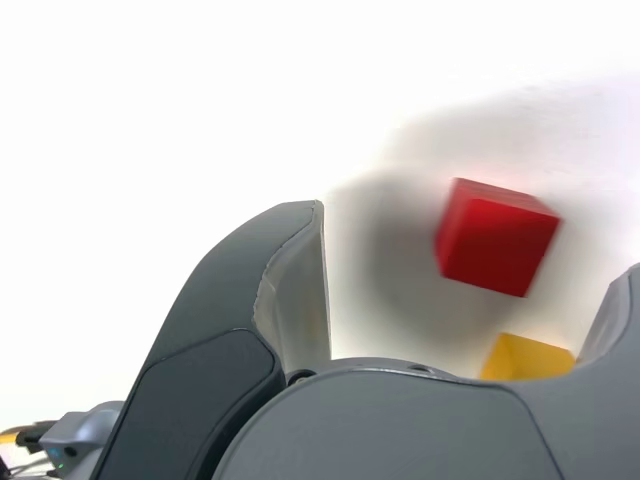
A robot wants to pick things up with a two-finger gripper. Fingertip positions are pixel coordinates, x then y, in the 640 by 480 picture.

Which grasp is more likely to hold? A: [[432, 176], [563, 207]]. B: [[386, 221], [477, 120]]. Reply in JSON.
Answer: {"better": "A", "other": "slips"}

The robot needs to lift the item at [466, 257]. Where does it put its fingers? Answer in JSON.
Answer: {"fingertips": [[411, 190], [559, 255]]}

